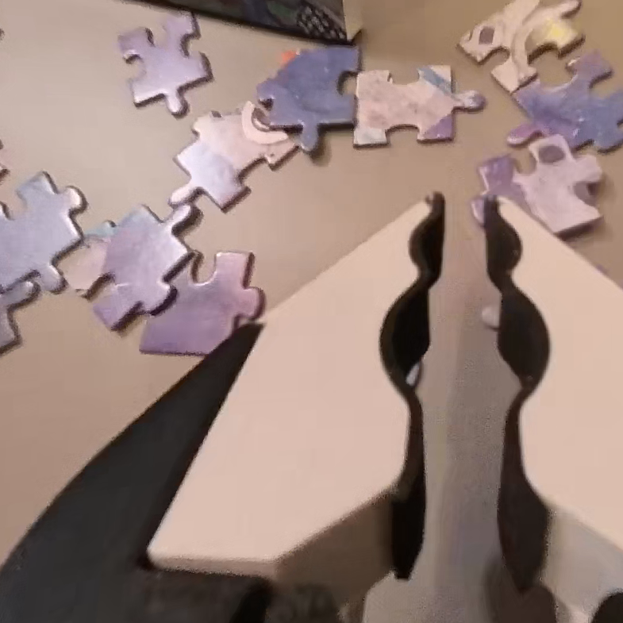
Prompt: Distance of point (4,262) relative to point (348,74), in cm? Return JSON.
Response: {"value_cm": 12.1}

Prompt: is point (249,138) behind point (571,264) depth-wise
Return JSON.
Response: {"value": true}

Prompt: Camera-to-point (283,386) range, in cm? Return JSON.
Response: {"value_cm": 8.8}

